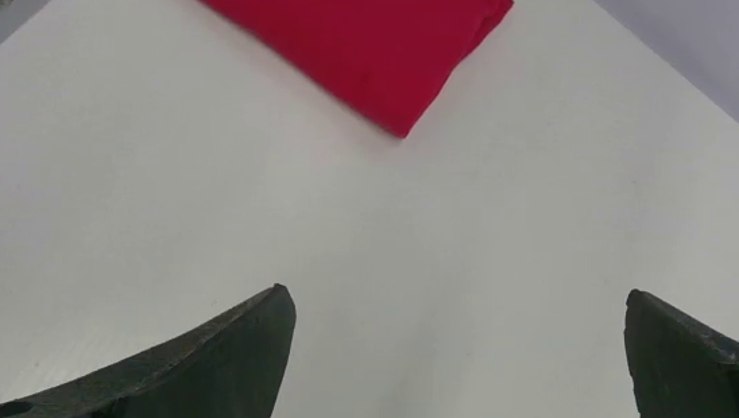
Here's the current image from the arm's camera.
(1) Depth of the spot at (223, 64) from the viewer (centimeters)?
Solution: 42.4
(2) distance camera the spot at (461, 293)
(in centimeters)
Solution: 42.6
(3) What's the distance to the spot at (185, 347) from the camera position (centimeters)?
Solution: 10.7
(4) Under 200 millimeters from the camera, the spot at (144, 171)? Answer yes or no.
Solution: No.
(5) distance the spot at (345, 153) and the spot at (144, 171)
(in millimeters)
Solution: 131
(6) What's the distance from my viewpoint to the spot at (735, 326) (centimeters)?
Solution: 51.3
